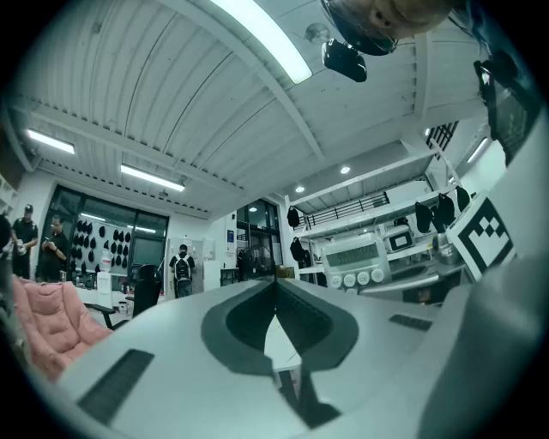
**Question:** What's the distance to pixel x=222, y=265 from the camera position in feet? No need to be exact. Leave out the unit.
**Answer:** 13

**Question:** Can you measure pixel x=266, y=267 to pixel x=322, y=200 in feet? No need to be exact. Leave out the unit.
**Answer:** 4

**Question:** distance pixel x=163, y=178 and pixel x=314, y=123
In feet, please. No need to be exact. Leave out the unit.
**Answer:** 8

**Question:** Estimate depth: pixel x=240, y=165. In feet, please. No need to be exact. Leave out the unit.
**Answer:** 8

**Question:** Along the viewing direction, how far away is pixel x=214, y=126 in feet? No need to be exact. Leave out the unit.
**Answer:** 5

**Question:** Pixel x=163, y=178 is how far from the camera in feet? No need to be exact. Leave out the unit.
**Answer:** 6

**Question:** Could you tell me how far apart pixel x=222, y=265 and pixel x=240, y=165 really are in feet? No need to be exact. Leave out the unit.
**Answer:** 11

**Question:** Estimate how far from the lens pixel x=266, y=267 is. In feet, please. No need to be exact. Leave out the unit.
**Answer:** 6

